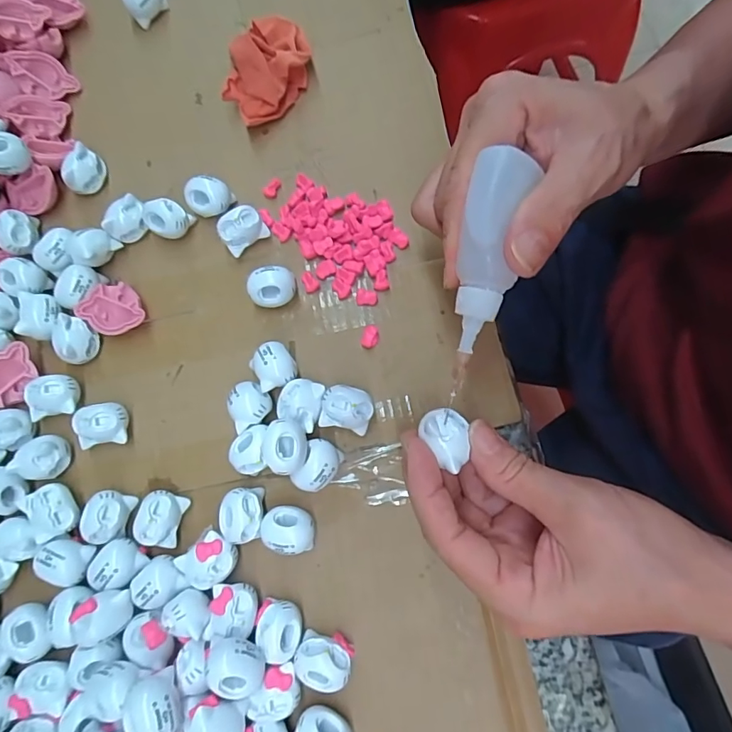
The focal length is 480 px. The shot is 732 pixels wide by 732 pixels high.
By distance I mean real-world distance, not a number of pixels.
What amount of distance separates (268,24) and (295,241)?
0.137 meters

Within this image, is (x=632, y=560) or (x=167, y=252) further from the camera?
(x=167, y=252)

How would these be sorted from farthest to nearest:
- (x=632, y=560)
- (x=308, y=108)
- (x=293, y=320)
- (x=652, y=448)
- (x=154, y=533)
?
(x=652, y=448) > (x=308, y=108) > (x=293, y=320) > (x=154, y=533) > (x=632, y=560)

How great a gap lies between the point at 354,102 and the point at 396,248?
10.4 cm

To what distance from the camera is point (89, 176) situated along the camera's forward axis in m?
0.287

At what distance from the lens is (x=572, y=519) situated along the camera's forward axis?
0.179m

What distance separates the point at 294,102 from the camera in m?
0.303

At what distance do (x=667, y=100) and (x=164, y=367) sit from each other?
28.0 centimetres

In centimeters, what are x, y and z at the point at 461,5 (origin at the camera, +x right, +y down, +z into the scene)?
(11.9, -44.8, 60.2)

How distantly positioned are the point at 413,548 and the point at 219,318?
0.163 m

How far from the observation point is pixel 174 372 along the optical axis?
0.269 meters

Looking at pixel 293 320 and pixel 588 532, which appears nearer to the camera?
pixel 588 532

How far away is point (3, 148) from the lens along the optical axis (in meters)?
0.266

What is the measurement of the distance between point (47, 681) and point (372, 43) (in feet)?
1.294

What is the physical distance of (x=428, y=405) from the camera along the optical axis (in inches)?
9.99

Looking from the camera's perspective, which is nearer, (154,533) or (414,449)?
(414,449)

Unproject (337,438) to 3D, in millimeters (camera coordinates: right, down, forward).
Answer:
(-15, 38, 254)

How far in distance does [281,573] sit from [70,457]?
12.8 cm

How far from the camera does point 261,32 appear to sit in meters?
0.296

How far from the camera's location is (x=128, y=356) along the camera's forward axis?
27.4cm

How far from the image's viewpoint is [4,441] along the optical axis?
0.829 ft

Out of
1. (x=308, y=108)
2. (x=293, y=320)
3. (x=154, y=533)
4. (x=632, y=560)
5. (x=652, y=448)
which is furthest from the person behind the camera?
(x=652, y=448)

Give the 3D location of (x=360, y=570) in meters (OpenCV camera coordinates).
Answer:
(-0.003, 0.102, 0.243)
